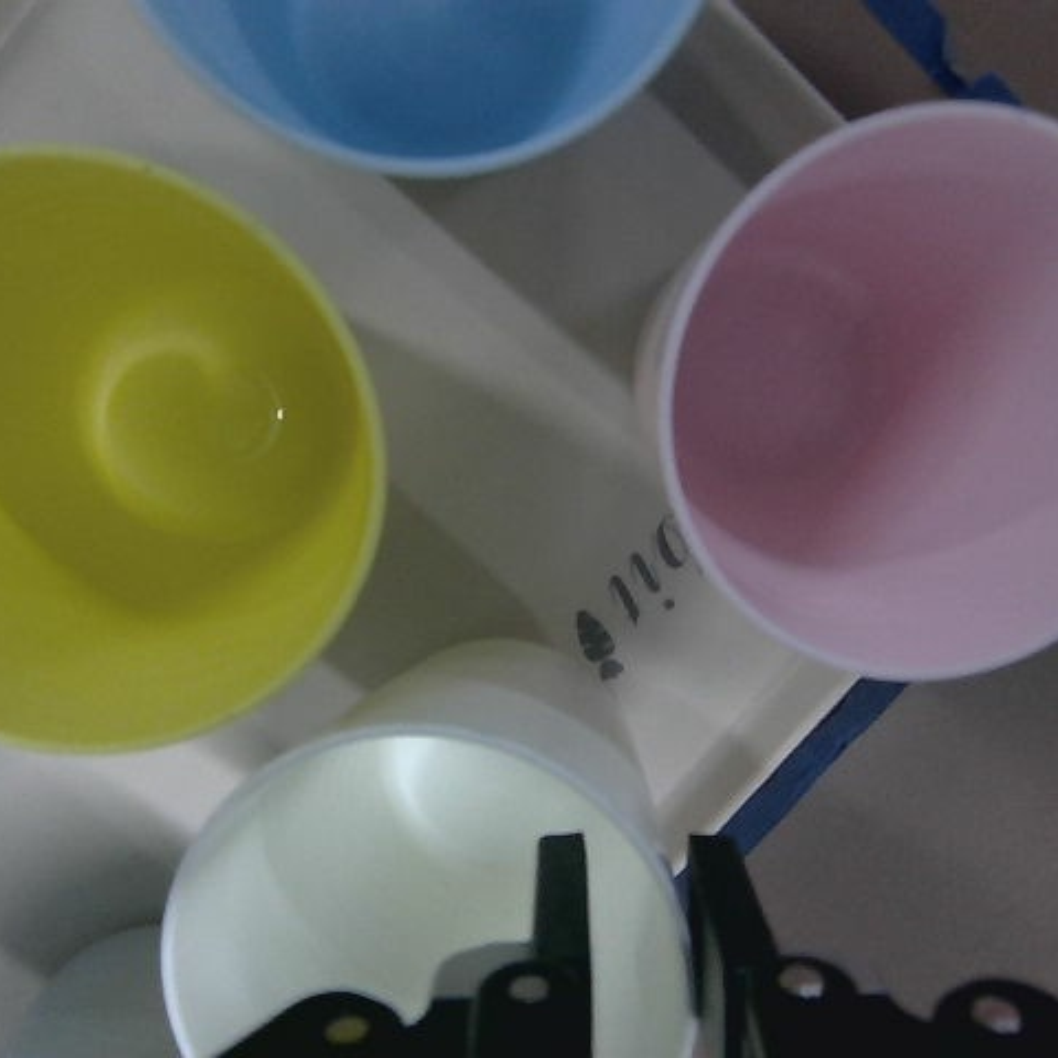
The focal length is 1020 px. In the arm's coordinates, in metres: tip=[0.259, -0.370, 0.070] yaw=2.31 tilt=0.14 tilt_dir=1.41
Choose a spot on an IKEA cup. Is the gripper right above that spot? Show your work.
IKEA cup: at (117, 450)
Where the gripper would land: (584, 719)
Gap right in the picture ~ -0.095 m
Gap up in the picture ~ 0.064 m
Picture right, in the arm's axes = (cos(yaw), sin(yaw)) = (cos(2.31), sin(2.31)) = (-0.674, 0.739)
Picture up, in the arm's axes = (-sin(yaw), cos(yaw)) = (-0.739, -0.674)
Move = gap right * picture right + gap up * picture up = -0.095 * (-0.674, 0.739) + 0.064 * (-0.739, -0.674) = (0.017, -0.113) m
Target = tip + move = (0.259, -0.370) + (0.017, -0.113) = (0.276, -0.483) m
Length of the move = sqrt(0.017**2 + (-0.113)**2) = 0.114 m
Lined up (within 0.02 m)? 0.114 >= 0.02, so no
